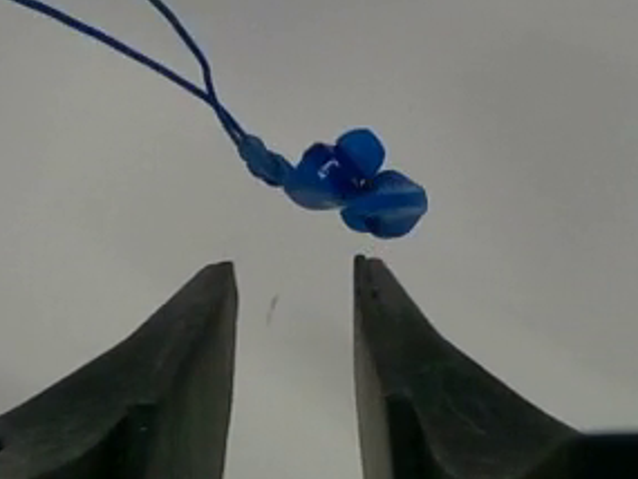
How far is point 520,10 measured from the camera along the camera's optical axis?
373mm

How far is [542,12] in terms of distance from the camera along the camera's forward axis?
0.368 metres

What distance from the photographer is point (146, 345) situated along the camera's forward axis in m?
0.107

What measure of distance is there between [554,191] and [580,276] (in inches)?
1.40

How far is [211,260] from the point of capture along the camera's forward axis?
1.334 feet

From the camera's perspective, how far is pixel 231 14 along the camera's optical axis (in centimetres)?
44.9

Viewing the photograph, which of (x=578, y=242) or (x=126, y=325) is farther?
(x=126, y=325)

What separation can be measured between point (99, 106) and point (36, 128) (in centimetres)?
4.4

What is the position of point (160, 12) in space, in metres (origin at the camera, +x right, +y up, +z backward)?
(-0.087, 0.124, -0.475)

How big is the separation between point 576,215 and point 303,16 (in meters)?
0.172

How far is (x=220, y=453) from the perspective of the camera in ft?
0.435

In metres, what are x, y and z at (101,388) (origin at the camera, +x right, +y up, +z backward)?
(-0.023, -0.015, -0.094)

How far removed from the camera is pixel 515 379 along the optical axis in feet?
1.072

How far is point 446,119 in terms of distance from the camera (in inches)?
14.69

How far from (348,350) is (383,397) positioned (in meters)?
0.272

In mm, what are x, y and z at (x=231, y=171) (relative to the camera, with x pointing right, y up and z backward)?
(-41, 32, -417)

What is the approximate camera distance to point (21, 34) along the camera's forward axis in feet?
1.717

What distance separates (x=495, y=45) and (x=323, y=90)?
0.082 meters

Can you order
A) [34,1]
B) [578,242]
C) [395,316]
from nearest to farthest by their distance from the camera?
[395,316] → [578,242] → [34,1]

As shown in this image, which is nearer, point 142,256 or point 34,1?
point 142,256

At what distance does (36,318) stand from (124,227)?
0.064m

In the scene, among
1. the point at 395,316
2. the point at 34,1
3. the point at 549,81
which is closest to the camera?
the point at 395,316

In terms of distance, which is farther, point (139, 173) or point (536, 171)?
point (139, 173)
